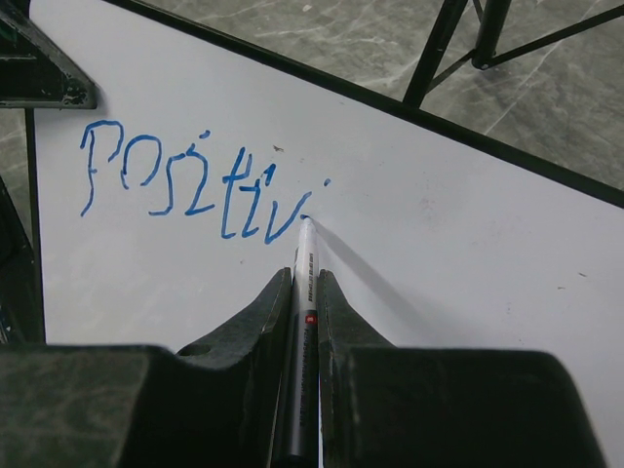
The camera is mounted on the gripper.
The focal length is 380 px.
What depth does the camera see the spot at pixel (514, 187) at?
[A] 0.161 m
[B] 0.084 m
A
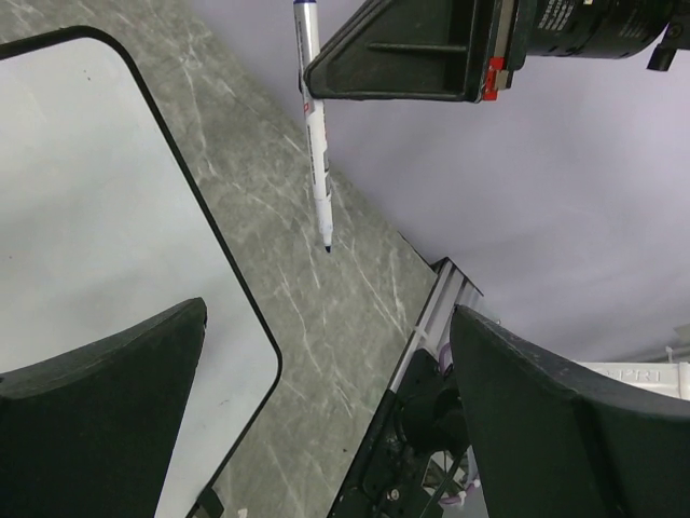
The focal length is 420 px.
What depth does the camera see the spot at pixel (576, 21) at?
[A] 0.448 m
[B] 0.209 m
B
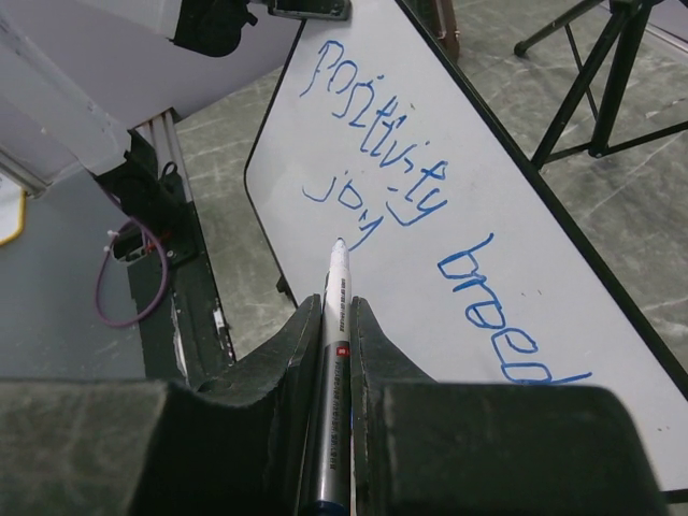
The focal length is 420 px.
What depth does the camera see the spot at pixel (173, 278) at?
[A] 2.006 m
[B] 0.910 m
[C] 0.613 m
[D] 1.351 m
C
